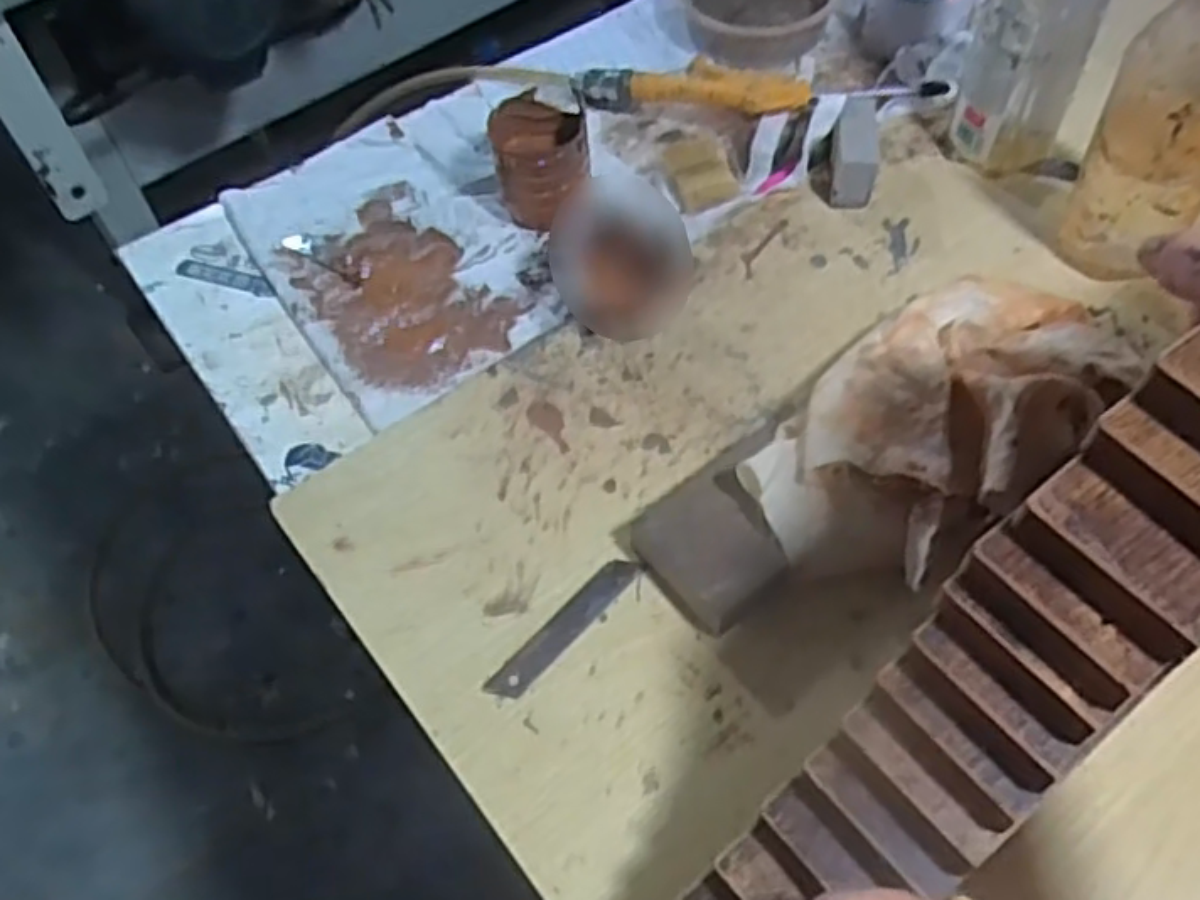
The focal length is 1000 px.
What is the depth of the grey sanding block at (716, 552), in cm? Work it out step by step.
Opposite edges: (665, 497), (744, 613)
Actual size ≈ 7.1 cm
Apparent size = √((744 − 665)² + (613 − 497)²) = 140 px
Distance = focal length × actual size ÷ apparent size = 1000 × 7.1 ÷ 140 = 50.7 cm
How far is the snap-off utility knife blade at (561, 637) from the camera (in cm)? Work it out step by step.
Opposite edges: (496, 696), (632, 561)
Actual size ≈ 9.6 cm
Apparent size = √((632 − 496)² + (696 − 561)²) = 192 px
Distance = focal length × actual size ÷ apparent size = 1000 × 9.6 ÷ 192 = 50.0 cm
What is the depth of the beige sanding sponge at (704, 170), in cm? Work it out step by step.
Opposite edges: (684, 136), (713, 208)
Actual size ≈ 5.1 cm
Apparent size = √((713 − 684)² + (208 − 136)²) = 78 px
Distance = focal length × actual size ÷ apparent size = 1000 × 5.1 ÷ 78 = 65.4 cm
